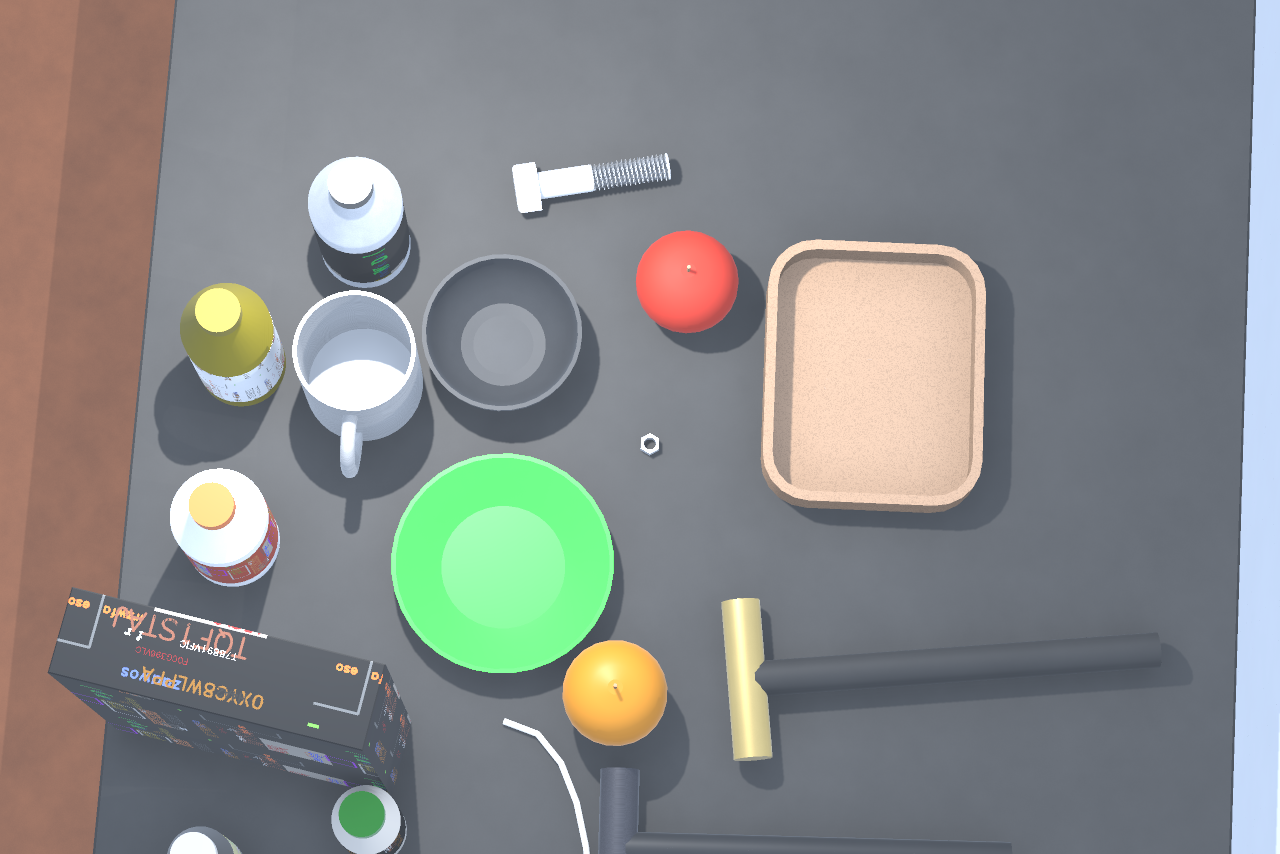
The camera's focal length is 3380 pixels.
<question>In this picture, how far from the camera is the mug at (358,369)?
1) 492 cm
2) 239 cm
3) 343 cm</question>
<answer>2) 239 cm</answer>
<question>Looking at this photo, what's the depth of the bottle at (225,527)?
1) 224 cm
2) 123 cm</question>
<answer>1) 224 cm</answer>
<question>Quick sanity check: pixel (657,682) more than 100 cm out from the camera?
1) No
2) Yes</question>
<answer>2) Yes</answer>
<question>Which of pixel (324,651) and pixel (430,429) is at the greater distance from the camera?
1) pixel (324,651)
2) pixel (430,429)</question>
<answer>2) pixel (430,429)</answer>
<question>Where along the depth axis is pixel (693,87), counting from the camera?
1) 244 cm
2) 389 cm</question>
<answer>1) 244 cm</answer>
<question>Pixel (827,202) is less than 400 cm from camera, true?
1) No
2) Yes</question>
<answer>2) Yes</answer>
